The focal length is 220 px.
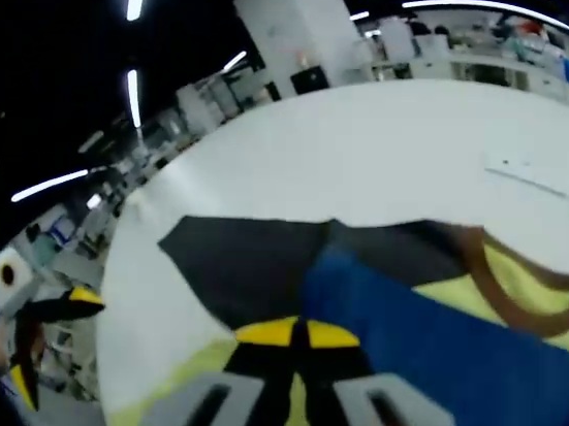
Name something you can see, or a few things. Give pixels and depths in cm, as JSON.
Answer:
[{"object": "worktop", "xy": [389, 151], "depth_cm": 28.8}, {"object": "garment", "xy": [420, 335], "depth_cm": 10.1}]

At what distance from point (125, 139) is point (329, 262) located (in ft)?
18.922

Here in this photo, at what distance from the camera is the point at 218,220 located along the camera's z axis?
0.337 metres

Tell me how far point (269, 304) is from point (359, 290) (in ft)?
0.252

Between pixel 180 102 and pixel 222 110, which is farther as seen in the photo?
pixel 222 110

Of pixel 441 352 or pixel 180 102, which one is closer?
pixel 441 352

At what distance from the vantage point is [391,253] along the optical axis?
0.158 metres

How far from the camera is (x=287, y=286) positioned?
0.180 metres

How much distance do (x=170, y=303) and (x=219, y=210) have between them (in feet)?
0.594

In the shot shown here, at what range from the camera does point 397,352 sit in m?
0.100

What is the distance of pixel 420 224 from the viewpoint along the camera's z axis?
0.160 metres

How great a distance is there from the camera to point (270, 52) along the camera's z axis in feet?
7.766

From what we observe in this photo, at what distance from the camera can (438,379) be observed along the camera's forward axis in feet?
0.239

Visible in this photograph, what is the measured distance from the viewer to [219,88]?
15.548 ft

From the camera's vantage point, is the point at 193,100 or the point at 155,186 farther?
the point at 193,100

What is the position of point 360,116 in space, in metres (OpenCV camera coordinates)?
(0.180, -0.234, 0.459)

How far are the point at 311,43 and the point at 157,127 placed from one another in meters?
4.199

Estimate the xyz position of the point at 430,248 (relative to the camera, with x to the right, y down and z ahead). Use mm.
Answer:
(116, 27, 143)
